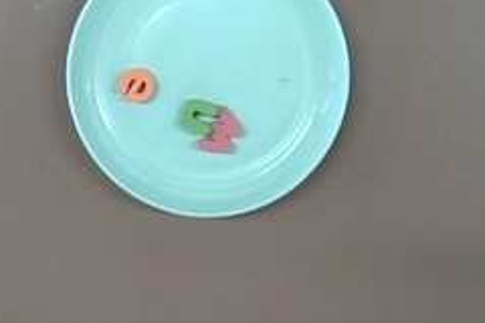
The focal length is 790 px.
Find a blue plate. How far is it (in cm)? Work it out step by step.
Position in the image: (233, 27)
Edges: (67, 75), (348, 75)
Size in pixels = 348 - 67 = 281 px
Actual size: about 19.7 cm
Distance from the camera = focal length * actual size / size in pixels = 790 * 19.7 / 281 = 55.4 cm
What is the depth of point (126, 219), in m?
0.593
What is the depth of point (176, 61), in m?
0.567
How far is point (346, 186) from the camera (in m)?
0.583
